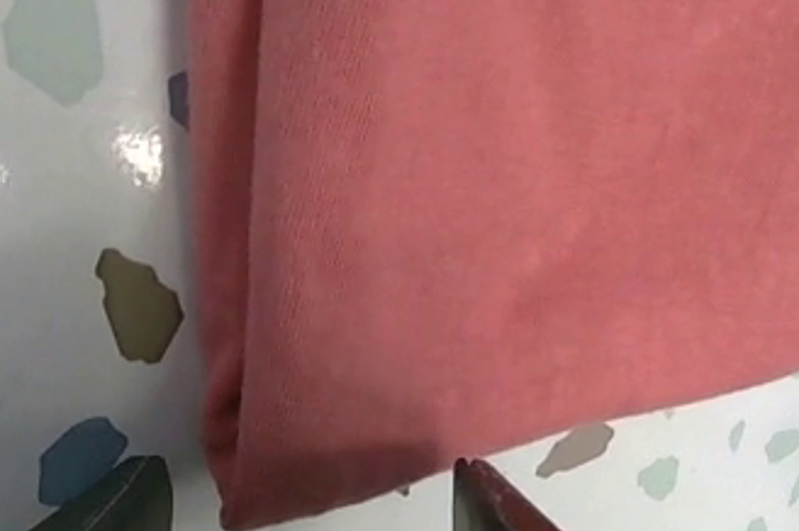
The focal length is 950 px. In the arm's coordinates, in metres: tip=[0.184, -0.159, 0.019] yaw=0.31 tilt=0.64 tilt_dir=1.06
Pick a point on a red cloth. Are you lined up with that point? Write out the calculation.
Red cloth: pixel (649, 66)
Spot straight below the gripper: (306, 473)
Offset right in the picture ≈ 0.068 m
Offset up in the picture ≈ 0.057 m
Picture right, in the arm's axes = (cos(yaw), sin(yaw)) = (cos(0.31), sin(0.31)) = (0.952, 0.305)
Picture up, in the arm's axes = (-sin(yaw), cos(yaw)) = (-0.305, 0.952)
Move = offset right × picture right + offset up × picture up = 0.068 × (0.952, 0.305) + 0.057 × (-0.305, 0.952) = (0.047, 0.075) m
New position = tip + move = (0.184, -0.159) + (0.047, 0.075) = (0.231, -0.084) m
Distance to move = √(0.047² + 0.075²) = 0.089 m
Lined up (within 0.02 m)? 0.089 ≥ 0.02, so no
